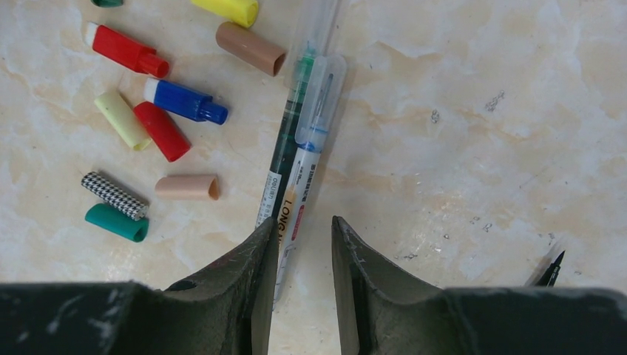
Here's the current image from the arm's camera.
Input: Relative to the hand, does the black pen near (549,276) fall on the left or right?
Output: Right
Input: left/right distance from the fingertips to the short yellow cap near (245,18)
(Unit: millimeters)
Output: 26 mm left
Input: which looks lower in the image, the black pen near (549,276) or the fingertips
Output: The black pen near (549,276)
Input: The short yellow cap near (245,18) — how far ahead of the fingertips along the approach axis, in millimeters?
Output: About 64 mm
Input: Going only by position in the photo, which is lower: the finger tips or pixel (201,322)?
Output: Pixel (201,322)
